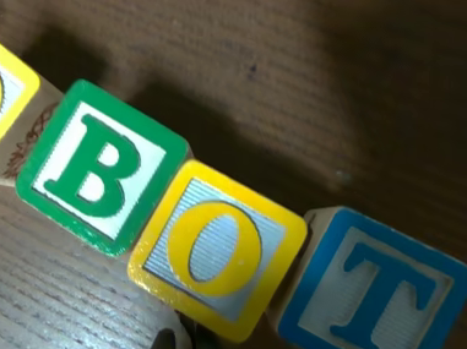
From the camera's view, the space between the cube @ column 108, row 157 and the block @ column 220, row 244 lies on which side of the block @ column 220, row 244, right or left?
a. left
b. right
a. left
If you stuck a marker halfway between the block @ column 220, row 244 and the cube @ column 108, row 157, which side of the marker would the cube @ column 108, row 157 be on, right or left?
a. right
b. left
b. left
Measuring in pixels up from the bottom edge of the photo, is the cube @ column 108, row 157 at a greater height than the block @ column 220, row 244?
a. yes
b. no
a. yes
